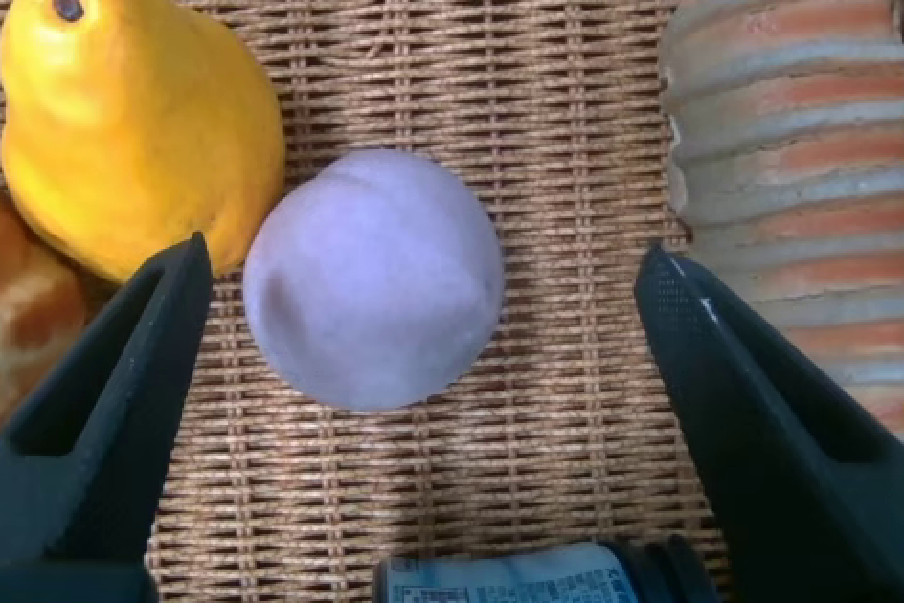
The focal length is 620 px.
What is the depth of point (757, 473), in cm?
8.8
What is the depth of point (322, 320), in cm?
14.7
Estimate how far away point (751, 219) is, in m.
0.164
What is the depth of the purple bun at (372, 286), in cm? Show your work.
True size ≈ 6.6 cm
Opposite edges: (271, 362), (481, 205)
Size in the image = √((481 - 271)² + (362 - 205)²) = 262 px
Depth = focal length × true size / size in the image = 620 × 6.6 / 262 = 15.6 cm
